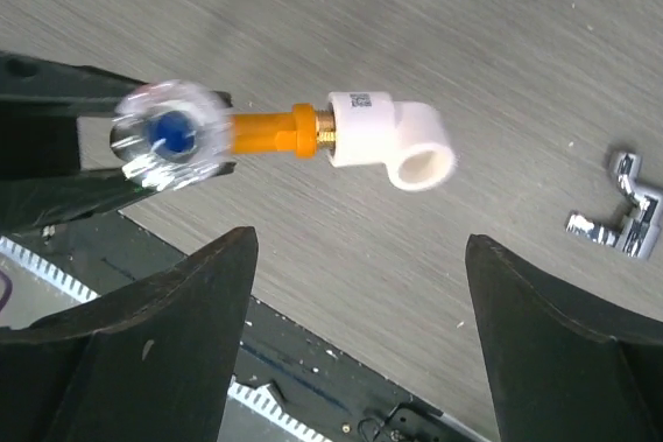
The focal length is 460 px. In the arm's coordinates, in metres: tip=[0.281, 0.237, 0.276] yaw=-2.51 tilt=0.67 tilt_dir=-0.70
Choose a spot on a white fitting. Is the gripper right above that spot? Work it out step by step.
White fitting: at (403, 137)
Where the gripper would land: (418, 143)
Offset right in the image ≈ 0.008 m (measured in the arm's xy plane; from this camera angle, the point appears left of the landing spot)
Offset up in the image ≈ 0.028 m
Image right, in the arm's axes = (cos(yaw), sin(yaw)) = (cos(-2.51), sin(-2.51)) = (-0.807, -0.590)
Image up, in the arm's axes = (-sin(yaw), cos(yaw)) = (0.590, -0.807)
Move = offset right · image right + offset up · image up = 0.008 · (-0.807, -0.590) + 0.028 · (0.590, -0.807) = (0.010, -0.027) m
New position = tip + move = (0.281, 0.237) + (0.010, -0.027) = (0.291, 0.210) m
Length of the move = √(0.010² + (-0.027)²) = 0.029 m
Lined up (within 0.02 m)? 0.029 ≥ 0.02, so no
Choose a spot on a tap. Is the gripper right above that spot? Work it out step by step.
Tap: at (636, 236)
Where the gripper would land: (418, 143)
Offset right in the image ≈ 0.178 m
Offset up in the image ≈ -0.065 m
Image right, in the arm's axes = (cos(yaw), sin(yaw)) = (cos(-2.51), sin(-2.51)) = (-0.807, -0.590)
Image up, in the arm's axes = (-sin(yaw), cos(yaw)) = (0.590, -0.807)
Move = offset right · image right + offset up · image up = 0.178 · (-0.807, -0.590) + (-0.065) · (0.590, -0.807) = (-0.182, -0.053) m
New position = tip + move = (0.281, 0.237) + (-0.182, -0.053) = (0.099, 0.184) m
Length of the move = √((-0.182)² + (-0.053)²) = 0.190 m
Lined up (within 0.02 m)? 0.190 ≥ 0.02, so no
